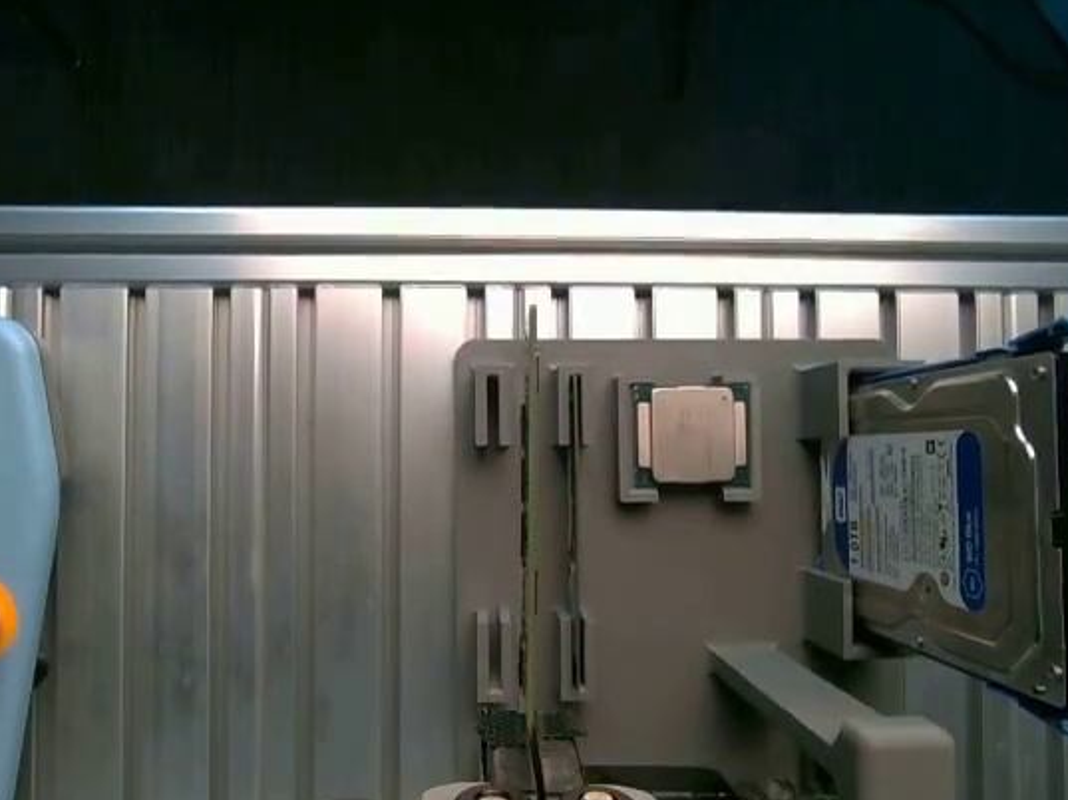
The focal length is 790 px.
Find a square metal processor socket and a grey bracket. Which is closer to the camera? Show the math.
Square metal processor socket: at (695, 418), depth ≈ 34.9 cm
Grey bracket: at (893, 767), depth ≈ 22.4 cm
Comparison: 22.4 < 34.9
Closer: grey bracket
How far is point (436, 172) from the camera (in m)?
1.219
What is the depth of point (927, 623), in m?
0.275
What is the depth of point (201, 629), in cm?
36.0
